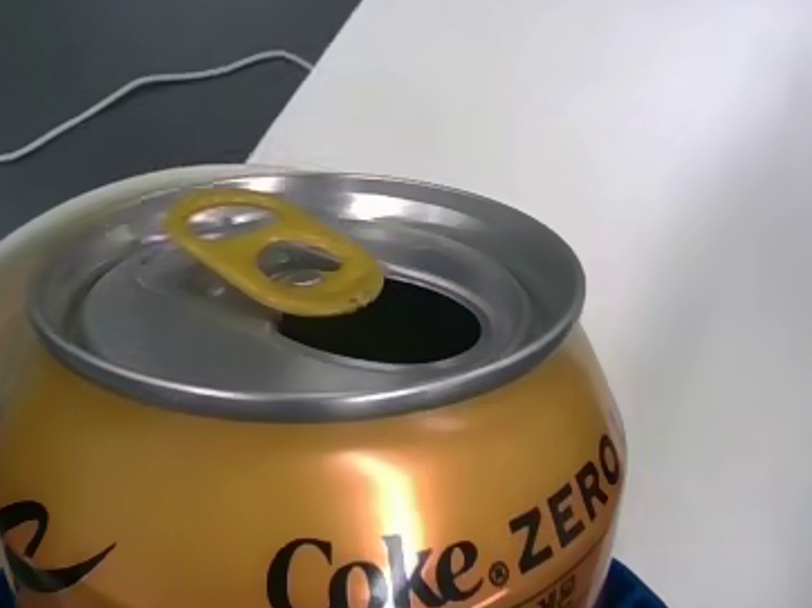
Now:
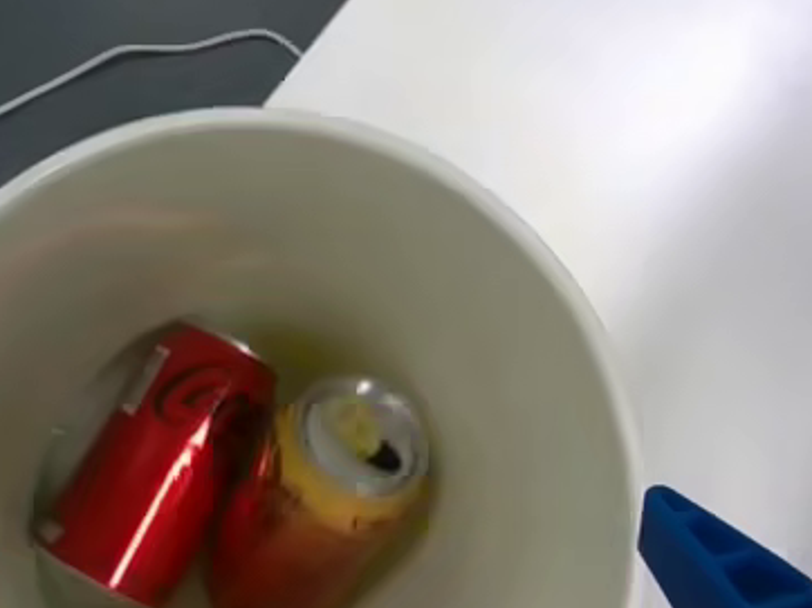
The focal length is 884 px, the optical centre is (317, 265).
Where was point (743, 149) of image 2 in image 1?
[748, 151]
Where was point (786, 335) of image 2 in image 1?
[801, 336]
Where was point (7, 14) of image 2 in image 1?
[31, 53]
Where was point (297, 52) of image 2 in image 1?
[315, 72]
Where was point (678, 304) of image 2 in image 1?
[688, 311]
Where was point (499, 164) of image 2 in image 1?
[500, 182]
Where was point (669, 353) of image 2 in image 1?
[681, 361]
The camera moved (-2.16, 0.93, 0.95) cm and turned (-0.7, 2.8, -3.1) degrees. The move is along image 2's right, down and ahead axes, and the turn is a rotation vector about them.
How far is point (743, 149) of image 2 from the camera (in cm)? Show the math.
Match in image 1: (748, 151)
Lens distortion: small
Without the rotation = (748, 151) rotated by (0.7, -2.8, 3.1) degrees = (702, 165)
Shift in x = 702 - 743 = -41 px
Pixels from centre = 702 - 317 = 385 px
Depth = (focal length * move right - pixels from centre * move ahead) / shift = (884 * (-2.16) - 385 * 0.95) / (-41) = (-1909.44 - 365.75) / (-41) = -2275.19 / (-41) = 55.5 cm
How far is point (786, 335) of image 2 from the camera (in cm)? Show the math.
Match in image 1: (801, 336)
Lens distortion: small
Without the rotation = (801, 336) rotated by (0.7, -2.8, 3.1) degrees = (742, 348)
Shift in x = 742 - 786 = -44 px
Pixels from centre = 742 - 317 = 425 px
Depth = (focal length * move right - pixels from centre * move ahead) / shift = (884 * (-2.16) - 425 * 0.95) / (-44) = (-1909.44 - 403.75) / (-44) = -2313.19 / (-44) = 52.6 cm
